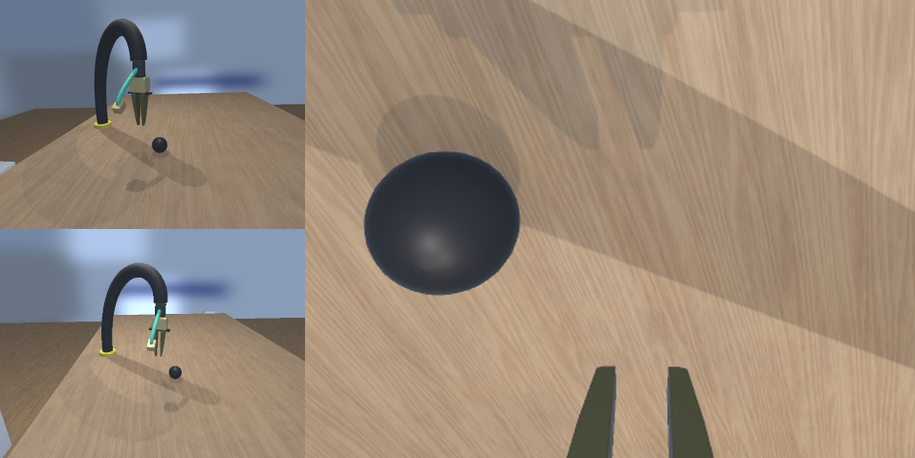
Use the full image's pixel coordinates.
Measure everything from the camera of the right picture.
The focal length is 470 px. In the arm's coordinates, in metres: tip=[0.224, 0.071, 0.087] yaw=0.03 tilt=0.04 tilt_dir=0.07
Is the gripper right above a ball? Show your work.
Ball: pixel (442, 223)
Spot straight below the gripper: (636, 203)
Gap right in the image ≈ -0.067 m
Gap up in the image ≈ 0.026 m, after correcting for the viewing angle (in raw pixels, the point is below the landing spot)
Image right, in the arm's axes = (cos(yaw), sin(yaw)) = (cos(0.03), sin(0.03)) = (1.000, 0.030)
Image up, in the arm's axes = (-sin(yaw), cos(yaw)) = (-0.030, 1.000)
Move = gap right × image right + gap up × image up = -0.067 × (1.000, 0.030) + 0.026 × (-0.030, 1.000) = (-0.068, 0.024) m
Target = tip + move = (0.224, 0.071) + (-0.068, 0.024) = (0.156, 0.095) m
Distance to move = √((-0.068)² + 0.024²) = 0.072 m
Lined up (within 0.02 m)? 0.072 ≥ 0.02, so no
